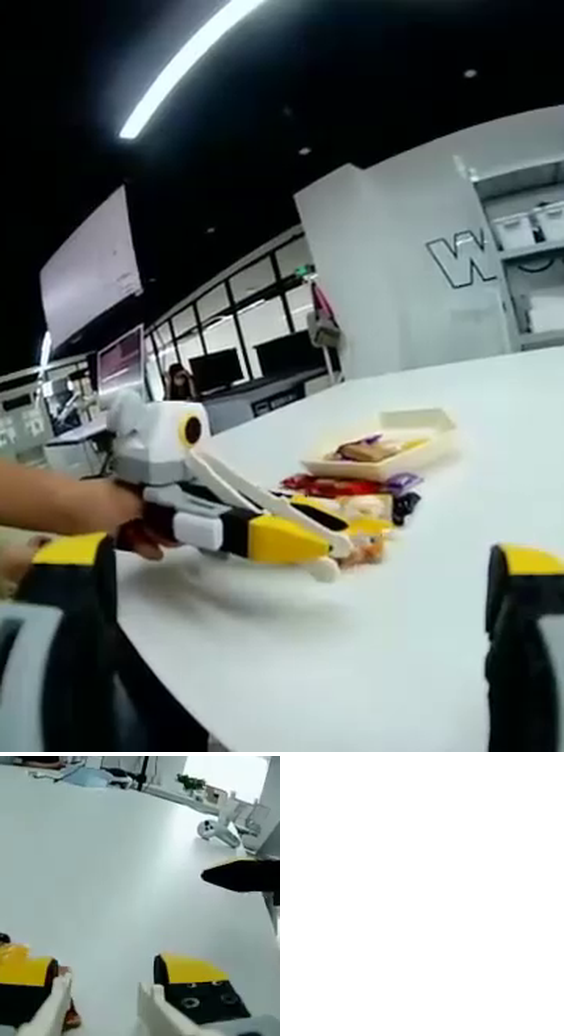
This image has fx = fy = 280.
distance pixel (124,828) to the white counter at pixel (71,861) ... 0.271 m
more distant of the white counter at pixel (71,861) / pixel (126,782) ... pixel (126,782)
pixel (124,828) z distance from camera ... 0.573 m
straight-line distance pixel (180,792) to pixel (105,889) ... 3.429 m
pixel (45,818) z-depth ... 0.470 m
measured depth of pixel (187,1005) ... 0.078 m
